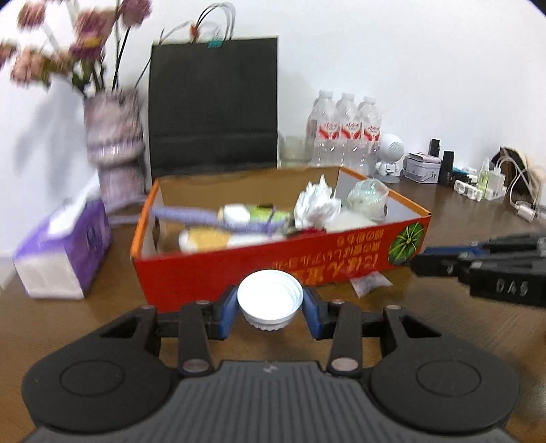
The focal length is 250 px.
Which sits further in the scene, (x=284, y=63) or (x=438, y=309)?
(x=284, y=63)

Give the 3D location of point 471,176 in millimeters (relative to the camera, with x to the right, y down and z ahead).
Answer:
(766, -204, 739)

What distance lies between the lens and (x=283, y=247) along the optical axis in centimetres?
21.9

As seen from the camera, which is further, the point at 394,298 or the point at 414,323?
the point at 394,298

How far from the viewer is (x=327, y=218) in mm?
291

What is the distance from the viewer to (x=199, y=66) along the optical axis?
0.405 m

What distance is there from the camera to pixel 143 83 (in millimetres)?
459

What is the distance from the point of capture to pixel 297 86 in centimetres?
55.7

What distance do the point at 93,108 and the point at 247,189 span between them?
0.351m

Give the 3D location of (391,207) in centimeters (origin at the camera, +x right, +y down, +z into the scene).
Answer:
(17.8, -3.2, 34.5)

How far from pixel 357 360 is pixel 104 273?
0.322m

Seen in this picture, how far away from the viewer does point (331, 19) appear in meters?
0.479

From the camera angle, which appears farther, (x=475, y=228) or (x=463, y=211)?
(x=463, y=211)

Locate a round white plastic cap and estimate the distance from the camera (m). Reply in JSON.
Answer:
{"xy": [269, 295], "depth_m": 0.142}

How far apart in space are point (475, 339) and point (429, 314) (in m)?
0.065

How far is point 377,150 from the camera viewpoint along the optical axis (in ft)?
2.080

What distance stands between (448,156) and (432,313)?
2.104ft

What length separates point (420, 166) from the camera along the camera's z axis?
0.652 metres
